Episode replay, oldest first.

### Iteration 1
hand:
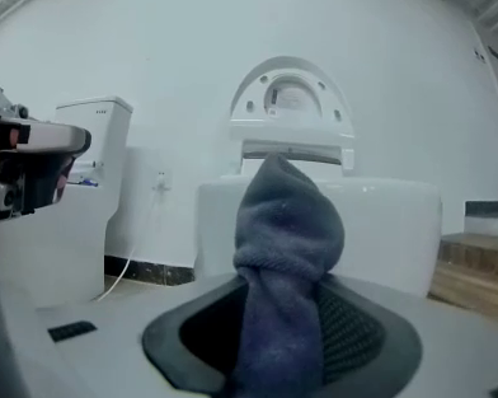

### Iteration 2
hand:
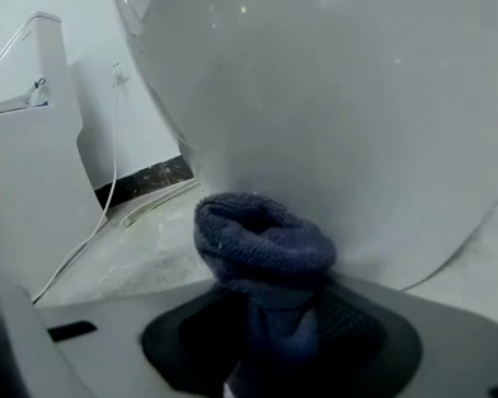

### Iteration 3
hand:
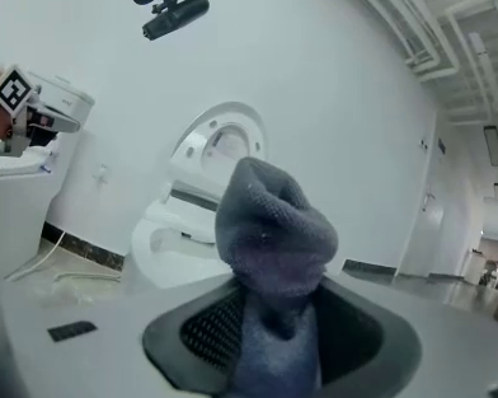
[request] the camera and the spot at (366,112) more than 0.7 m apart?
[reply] Yes
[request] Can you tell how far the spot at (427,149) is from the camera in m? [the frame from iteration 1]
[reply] Approx. 0.728 m
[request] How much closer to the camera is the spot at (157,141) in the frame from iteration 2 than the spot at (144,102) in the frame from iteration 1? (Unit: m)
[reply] 0.151 m
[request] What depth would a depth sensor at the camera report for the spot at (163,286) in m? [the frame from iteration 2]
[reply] Approx. 0.257 m
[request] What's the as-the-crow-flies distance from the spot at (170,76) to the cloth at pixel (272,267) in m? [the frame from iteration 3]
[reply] Approx. 1.066 m
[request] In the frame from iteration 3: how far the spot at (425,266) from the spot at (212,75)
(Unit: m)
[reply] Approx. 3.178 m
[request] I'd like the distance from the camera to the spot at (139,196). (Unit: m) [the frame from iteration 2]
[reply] Approx. 0.747 m
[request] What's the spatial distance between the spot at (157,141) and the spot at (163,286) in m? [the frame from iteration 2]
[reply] Approx. 0.543 m
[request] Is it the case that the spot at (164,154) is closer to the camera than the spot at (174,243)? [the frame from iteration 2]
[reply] No
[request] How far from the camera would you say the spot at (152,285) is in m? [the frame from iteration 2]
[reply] Approx. 0.267 m
